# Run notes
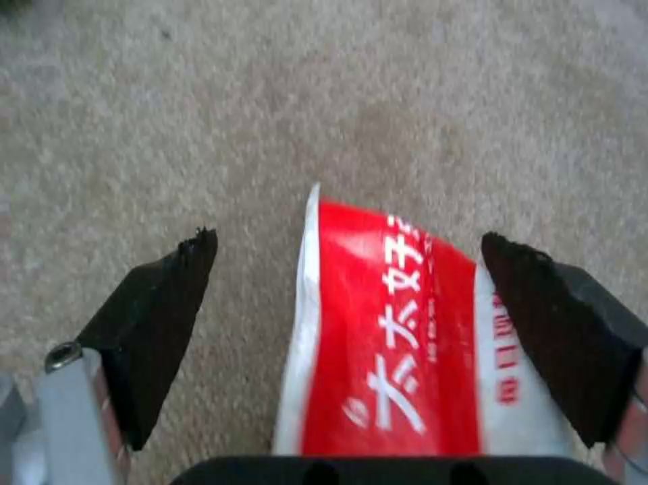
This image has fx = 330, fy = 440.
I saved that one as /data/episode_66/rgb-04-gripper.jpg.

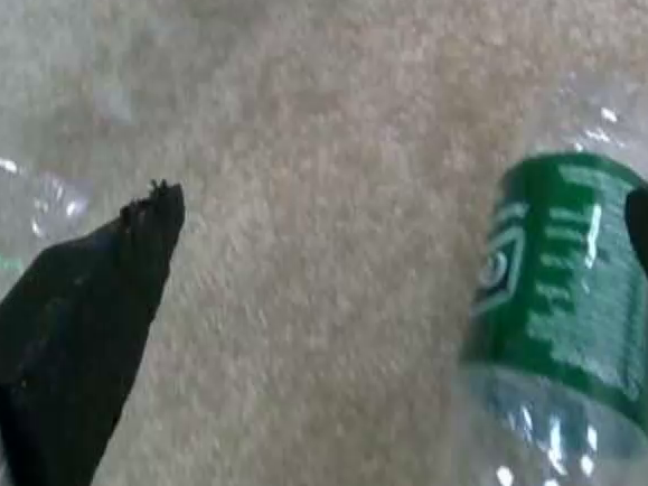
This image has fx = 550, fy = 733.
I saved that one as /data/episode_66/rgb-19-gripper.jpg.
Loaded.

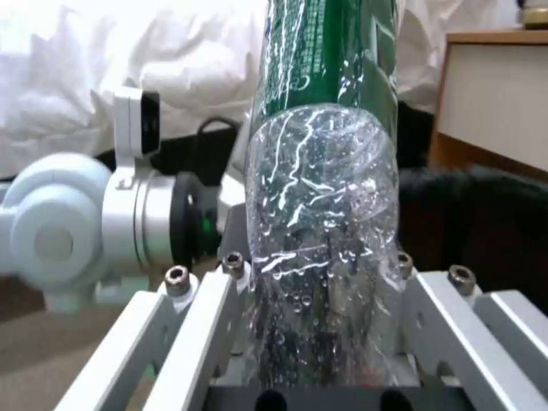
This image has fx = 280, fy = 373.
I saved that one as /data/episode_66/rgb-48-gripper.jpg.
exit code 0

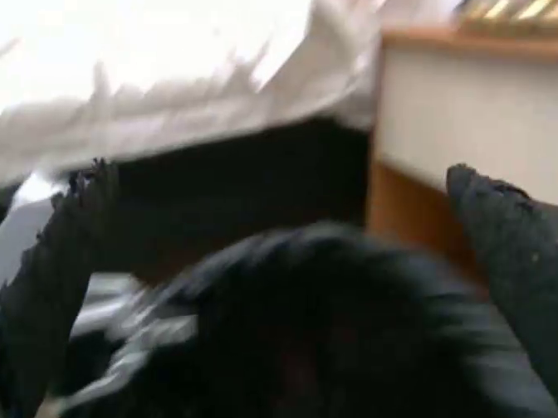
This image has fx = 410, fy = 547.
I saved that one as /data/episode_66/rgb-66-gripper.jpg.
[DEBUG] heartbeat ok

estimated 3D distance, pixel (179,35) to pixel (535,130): 43.3 cm.
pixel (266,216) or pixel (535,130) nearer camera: Pixel (535,130).
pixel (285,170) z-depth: 74.0 cm.
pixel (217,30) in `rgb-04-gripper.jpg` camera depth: 19.8 cm.
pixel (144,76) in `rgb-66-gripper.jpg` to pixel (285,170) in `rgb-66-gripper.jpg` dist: 30.7 cm.
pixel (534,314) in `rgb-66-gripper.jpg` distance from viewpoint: 9.5 cm.
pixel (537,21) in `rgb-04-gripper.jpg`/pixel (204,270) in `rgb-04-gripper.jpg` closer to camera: Pixel (204,270) in `rgb-04-gripper.jpg`.
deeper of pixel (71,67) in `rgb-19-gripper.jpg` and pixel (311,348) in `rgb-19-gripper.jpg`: Pixel (71,67) in `rgb-19-gripper.jpg`.
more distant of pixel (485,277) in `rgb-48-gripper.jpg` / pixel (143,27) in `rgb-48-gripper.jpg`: Pixel (143,27) in `rgb-48-gripper.jpg`.
